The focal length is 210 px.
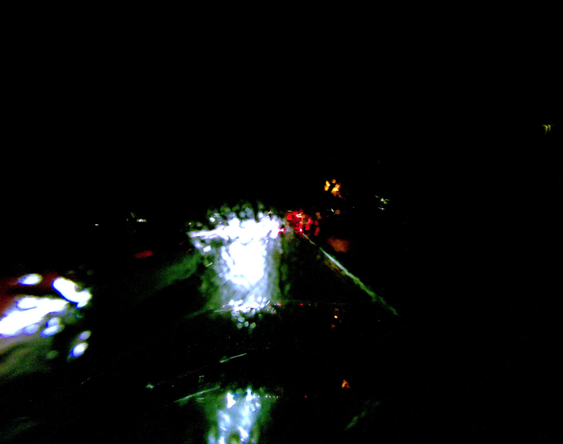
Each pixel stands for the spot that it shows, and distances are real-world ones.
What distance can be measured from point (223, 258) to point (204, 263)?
3.58 meters

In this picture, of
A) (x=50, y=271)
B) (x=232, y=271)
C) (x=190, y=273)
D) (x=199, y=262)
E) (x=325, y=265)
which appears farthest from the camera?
(x=325, y=265)

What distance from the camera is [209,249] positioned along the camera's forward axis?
19.3 ft

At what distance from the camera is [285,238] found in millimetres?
13882

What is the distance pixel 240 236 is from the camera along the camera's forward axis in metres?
17.8

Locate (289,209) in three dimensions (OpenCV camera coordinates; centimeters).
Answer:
(25, -75, 1386)

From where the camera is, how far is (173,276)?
163 inches

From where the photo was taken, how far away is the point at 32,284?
2.32m

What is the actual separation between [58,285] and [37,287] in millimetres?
225

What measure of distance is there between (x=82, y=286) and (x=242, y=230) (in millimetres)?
15503

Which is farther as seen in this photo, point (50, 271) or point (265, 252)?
point (265, 252)

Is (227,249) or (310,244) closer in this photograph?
(227,249)

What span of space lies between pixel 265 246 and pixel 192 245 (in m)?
8.06

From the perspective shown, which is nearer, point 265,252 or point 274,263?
point 274,263

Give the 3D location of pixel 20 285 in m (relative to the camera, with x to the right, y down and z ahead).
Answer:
(-2.86, 0.69, 2.28)

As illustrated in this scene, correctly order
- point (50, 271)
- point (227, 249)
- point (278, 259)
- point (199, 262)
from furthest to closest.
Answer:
1. point (227, 249)
2. point (278, 259)
3. point (199, 262)
4. point (50, 271)

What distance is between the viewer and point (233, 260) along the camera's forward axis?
844 cm

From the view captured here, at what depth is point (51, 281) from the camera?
238cm

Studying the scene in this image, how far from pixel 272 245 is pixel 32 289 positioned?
11365 millimetres

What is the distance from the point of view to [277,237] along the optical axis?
13856 millimetres

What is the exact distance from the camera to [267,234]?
1383 cm

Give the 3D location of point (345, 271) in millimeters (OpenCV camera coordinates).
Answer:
(1843, 1534, 6438)

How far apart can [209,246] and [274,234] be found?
820 centimetres
